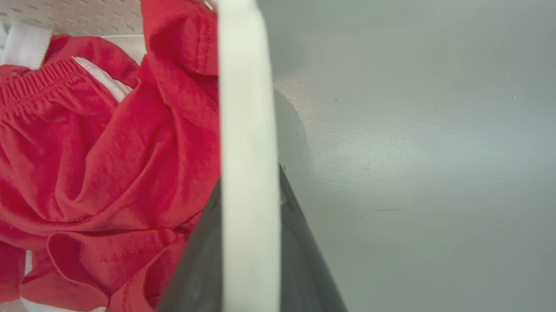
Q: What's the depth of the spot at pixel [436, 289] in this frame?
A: Approximately 20.4 centimetres
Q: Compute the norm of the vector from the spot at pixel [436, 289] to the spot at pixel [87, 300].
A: Approximately 22.7 centimetres
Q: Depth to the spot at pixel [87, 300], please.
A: Approximately 16.0 centimetres
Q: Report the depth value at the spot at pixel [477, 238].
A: Approximately 19.9 centimetres
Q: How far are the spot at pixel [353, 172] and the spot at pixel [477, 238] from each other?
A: Approximately 9.4 centimetres
